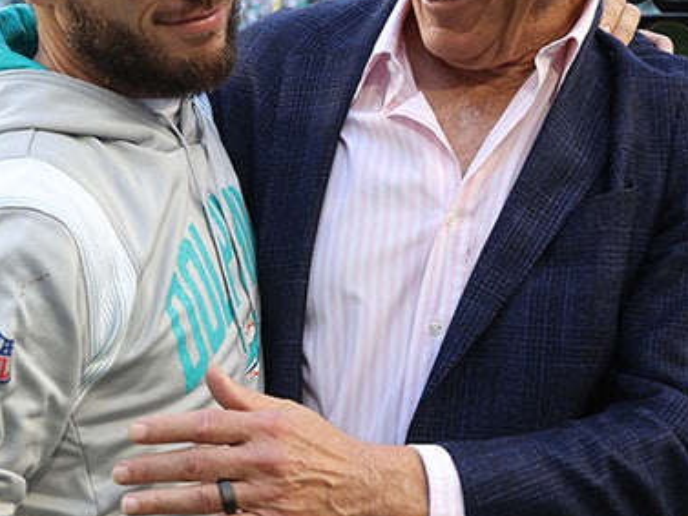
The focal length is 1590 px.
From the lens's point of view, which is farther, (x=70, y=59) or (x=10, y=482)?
(x=70, y=59)

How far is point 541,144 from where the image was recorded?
1.95 metres

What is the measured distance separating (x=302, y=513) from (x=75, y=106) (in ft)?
1.76

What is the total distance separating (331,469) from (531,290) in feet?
1.38

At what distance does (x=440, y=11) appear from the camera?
2.09 metres

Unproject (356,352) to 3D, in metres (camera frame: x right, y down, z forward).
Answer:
(0.02, 0.12, 1.96)

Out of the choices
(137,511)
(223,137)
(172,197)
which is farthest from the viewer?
(223,137)

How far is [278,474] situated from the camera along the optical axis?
1.52 meters

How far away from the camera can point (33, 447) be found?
160cm

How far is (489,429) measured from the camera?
1.84 metres

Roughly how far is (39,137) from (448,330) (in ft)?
1.74

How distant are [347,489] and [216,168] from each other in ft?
1.85

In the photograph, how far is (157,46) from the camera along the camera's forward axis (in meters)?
1.85

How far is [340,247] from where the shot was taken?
200cm

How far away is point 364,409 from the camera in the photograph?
194 cm

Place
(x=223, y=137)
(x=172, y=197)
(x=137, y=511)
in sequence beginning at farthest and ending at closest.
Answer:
(x=223, y=137), (x=172, y=197), (x=137, y=511)

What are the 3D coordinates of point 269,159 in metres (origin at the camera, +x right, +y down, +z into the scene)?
(-0.10, -0.13, 2.08)

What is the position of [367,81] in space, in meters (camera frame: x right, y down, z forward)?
(0.03, -0.24, 2.13)

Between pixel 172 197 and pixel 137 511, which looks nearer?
pixel 137 511

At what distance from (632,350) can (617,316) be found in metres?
0.05

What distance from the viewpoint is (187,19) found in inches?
73.2

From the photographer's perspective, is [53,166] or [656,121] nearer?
[53,166]

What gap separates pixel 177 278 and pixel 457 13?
1.87 feet
